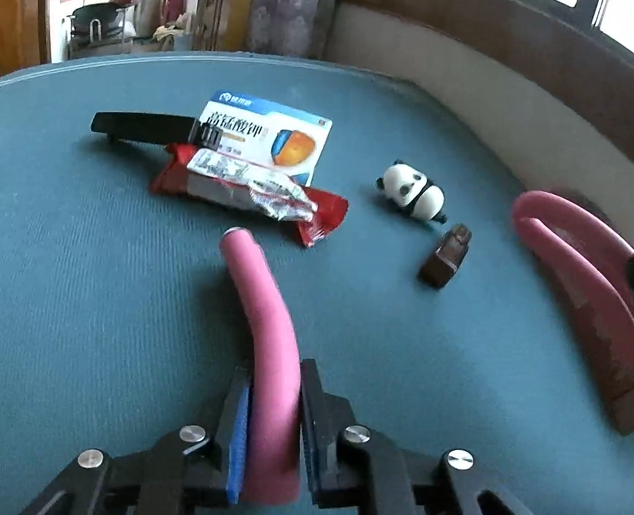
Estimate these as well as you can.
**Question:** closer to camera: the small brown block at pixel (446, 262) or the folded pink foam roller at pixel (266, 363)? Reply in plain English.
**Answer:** Of the small brown block at pixel (446, 262) and the folded pink foam roller at pixel (266, 363), the shallower in depth is the folded pink foam roller.

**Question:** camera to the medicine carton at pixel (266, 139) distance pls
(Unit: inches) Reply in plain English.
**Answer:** In this image, the depth of the medicine carton at pixel (266, 139) is roughly 8.0 inches.

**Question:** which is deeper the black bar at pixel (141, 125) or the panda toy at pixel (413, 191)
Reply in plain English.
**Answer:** For the black bar at pixel (141, 125) versus the panda toy at pixel (413, 191), the deeper object is the panda toy.

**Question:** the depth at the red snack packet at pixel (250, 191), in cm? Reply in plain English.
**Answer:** Measured from the camera, the red snack packet at pixel (250, 191) is 17.1 centimetres away.

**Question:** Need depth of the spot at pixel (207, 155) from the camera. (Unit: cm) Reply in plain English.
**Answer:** Measured from the camera, the spot at pixel (207, 155) is 17.2 centimetres away.

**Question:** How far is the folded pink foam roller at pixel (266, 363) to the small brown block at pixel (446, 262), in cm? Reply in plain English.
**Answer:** Measured point to point, the folded pink foam roller at pixel (266, 363) and the small brown block at pixel (446, 262) are 13.2 centimetres apart.

